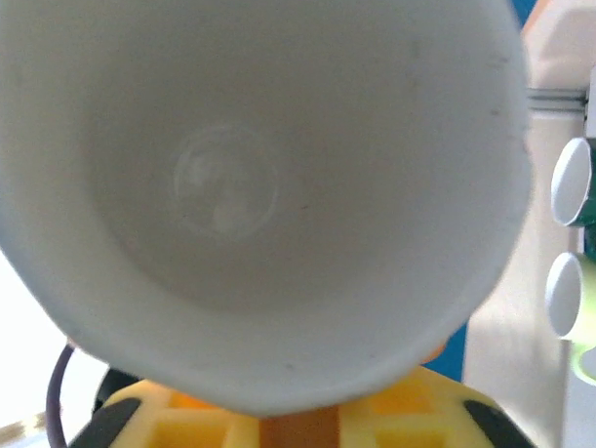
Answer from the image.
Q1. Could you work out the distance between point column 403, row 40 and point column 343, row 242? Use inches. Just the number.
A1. 2.0

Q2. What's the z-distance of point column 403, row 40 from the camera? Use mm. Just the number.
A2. 85

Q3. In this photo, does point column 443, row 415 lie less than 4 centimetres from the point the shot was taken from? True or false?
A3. false

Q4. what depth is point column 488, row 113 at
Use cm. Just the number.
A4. 7.3

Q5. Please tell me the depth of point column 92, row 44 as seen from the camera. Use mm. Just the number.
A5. 76

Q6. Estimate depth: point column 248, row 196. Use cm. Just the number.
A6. 14.9

